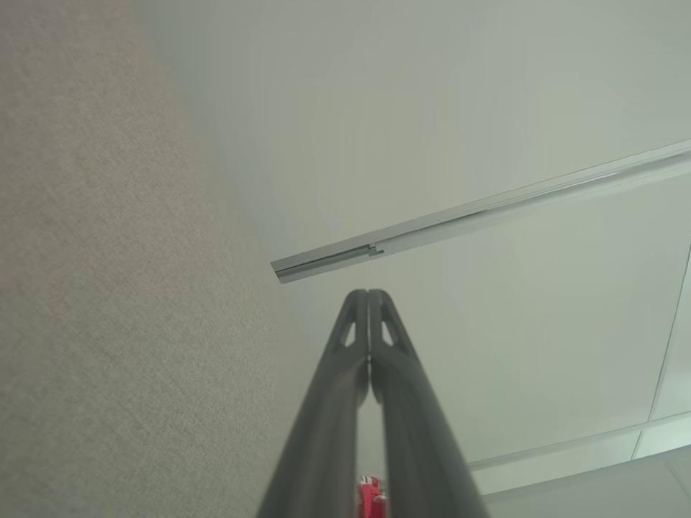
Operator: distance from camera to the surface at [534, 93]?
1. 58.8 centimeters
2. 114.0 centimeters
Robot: 1
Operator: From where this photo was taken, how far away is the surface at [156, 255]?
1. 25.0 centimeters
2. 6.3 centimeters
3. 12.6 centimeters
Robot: 1
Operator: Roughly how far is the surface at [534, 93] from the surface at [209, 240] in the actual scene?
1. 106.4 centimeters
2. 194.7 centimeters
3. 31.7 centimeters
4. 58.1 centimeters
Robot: 4
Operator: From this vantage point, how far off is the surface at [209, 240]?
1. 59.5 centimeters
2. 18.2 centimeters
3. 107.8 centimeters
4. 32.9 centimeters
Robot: 4
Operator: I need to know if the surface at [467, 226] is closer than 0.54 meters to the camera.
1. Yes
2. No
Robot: 2
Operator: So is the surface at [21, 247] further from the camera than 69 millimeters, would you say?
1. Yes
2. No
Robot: 1
